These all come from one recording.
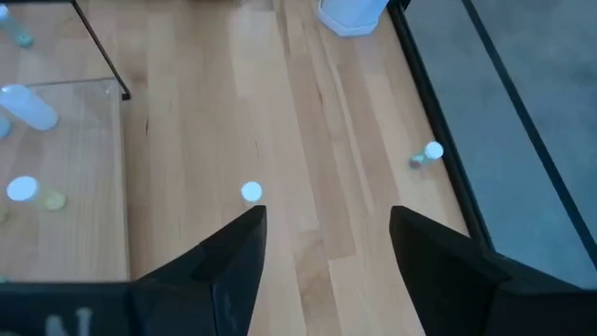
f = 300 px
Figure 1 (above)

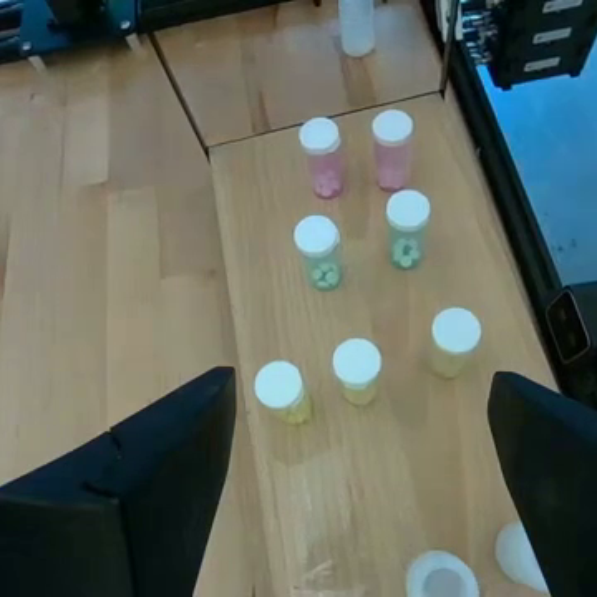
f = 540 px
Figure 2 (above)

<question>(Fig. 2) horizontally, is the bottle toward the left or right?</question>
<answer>right</answer>
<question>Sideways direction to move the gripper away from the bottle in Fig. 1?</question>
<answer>right</answer>
